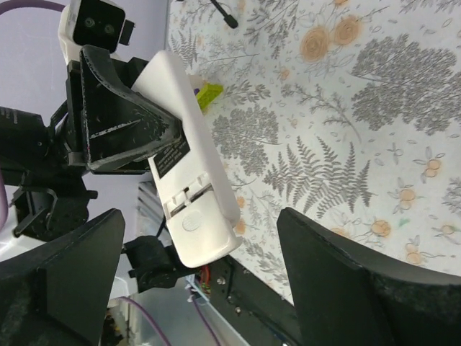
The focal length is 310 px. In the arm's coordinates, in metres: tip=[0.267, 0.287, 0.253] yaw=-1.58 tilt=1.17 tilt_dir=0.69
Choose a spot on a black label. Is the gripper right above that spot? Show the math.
Black label: pixel (166, 158)
Spot straight below the gripper: (425, 181)
Gap right in the image ≈ -0.062 m
Gap up in the image ≈ 0.025 m
Image right, in the arm's axes = (cos(yaw), sin(yaw)) = (cos(-1.58), sin(-1.58)) = (-0.009, -1.000)
Image up, in the arm's axes = (-sin(yaw), cos(yaw)) = (1.000, -0.009)
Move = gap right × image right + gap up × image up = -0.062 × (-0.009, -1.000) + 0.025 × (1.000, -0.009) = (0.026, 0.062) m
Target = tip + move = (0.267, 0.287) + (0.026, 0.062) = (0.293, 0.349) m
Distance to move = √(0.026² + 0.062²) = 0.067 m
Lined up (within 0.02 m)? 0.067 ≥ 0.02, so no
